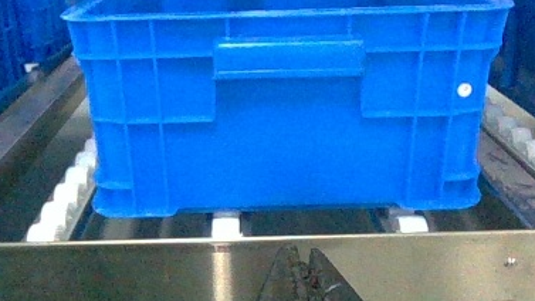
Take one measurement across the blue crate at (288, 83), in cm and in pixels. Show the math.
Actual span: about 28.9 cm
Edges: (89, 89), (486, 78)
Span in pixels = sqrt((486 - 89)^2 + (89 - 78)^2) = 397 px
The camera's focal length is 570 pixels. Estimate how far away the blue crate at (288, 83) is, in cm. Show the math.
Depth = focal length * actual span / span in pixels = 570 * 28.9 / 397 = 41.5 cm
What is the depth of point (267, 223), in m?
0.462
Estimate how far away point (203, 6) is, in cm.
79.6
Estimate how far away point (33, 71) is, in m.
0.874
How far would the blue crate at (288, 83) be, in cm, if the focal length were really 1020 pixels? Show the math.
Depth = focal length * actual span / span in pixels = 1020 * 28.9 / 397 = 74.3 cm
